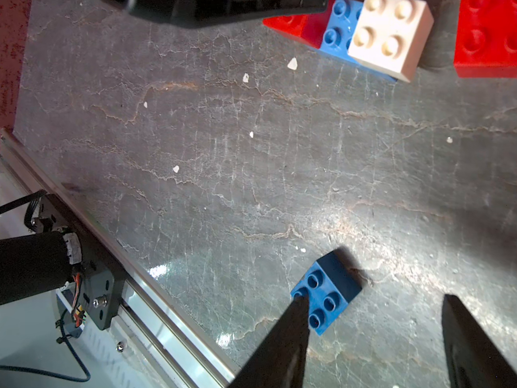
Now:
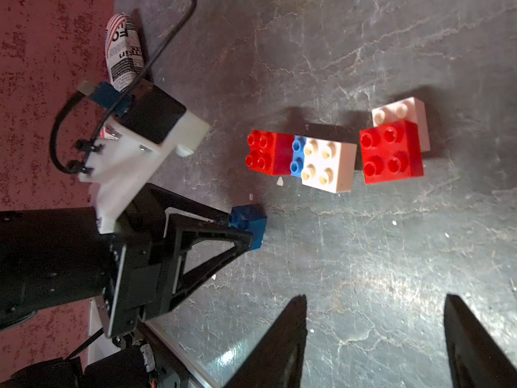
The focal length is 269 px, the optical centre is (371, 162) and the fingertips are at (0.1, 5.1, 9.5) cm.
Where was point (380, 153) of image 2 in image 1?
[492, 22]
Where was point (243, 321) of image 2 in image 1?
[210, 226]
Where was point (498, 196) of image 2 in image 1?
out of view
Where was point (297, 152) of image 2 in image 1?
[337, 19]
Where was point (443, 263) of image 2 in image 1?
[506, 198]
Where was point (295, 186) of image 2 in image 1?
[314, 73]
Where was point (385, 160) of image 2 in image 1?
[498, 33]
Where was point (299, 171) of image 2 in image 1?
[336, 43]
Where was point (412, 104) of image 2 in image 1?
out of view
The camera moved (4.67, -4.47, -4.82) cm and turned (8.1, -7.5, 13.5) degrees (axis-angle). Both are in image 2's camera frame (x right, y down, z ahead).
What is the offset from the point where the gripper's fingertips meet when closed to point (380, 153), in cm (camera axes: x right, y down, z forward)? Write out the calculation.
In image 1: (492, 22)
Lens distortion: small
Without the rotation = (492, 22) rotated by (-8.1, 7.5, -13.5) degrees = (494, 33)
Parallax in y = 33 - 153 = -120 px
Pixels from centre = 33 - 162 = -129 px
Depth = (focal length * move down - pixels from centre * move ahead) / parallax = (269 * (-4.47) - (-129) * (-4.82)) / (-120) = (-1202.43 - 621.78) / (-120) = -1824.21 / (-120) = 15.2 cm
Right of the camera = (x - centre x) * depth / focal length = (380 - 371) * 15.2 / 269 = 0.5 cm
Down from the camera = (y - centre y) * depth / focal length = (153 - 162) * 15.2 / 269 = -0.5 cm
Offset = (right, down, depth) - fingertips = (0.5, -0.5, 15.2) - (0.1, 5.1, 9.5) = (0.4, -5.6, 5.7) cm
Would closing now pinch that exact spot? no
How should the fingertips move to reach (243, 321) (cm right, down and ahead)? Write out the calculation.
In image 1: (210, 226)
Lens distortion: small
Without the rotation = (210, 226) rotated by (-8.1, 7.5, -13.5) degrees = (270, 294)
Parallax in x = 270 - 243 = 27 px
Pixels from centre = 270 - 371 = -101 px
Depth = (focal length * move right - pixels from centre * move ahead) / parallax = (269 * 4.67 - (-101) * (-4.82)) / 27 = (1256.23 - 486.82) / 27 = 769.41 / 27 = 28.5 cm
Right of the camera ≈ -13.6 cm
Down from the camera ≈ 15.7 cm
Offset = (right, down, depth) - fingertips = (-13.6, 15.7, 28.5) - (0.1, 5.1, 9.5) = (-13.7, 10.6, 19.0) cm
Would closing now pinch that exact spot? no
